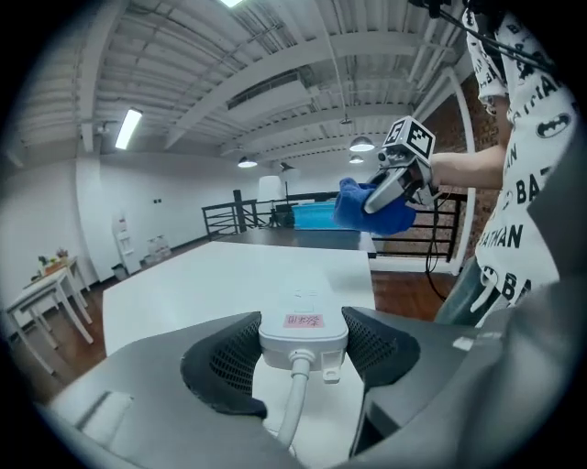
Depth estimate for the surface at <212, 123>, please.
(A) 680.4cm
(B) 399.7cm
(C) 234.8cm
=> C
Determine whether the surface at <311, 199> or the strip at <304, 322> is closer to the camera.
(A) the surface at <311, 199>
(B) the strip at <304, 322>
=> B
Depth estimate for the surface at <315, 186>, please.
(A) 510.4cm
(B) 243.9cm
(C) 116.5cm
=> A
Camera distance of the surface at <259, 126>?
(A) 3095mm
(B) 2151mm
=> A
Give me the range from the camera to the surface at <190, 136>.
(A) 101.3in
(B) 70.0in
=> A
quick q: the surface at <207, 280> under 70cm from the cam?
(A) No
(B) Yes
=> B
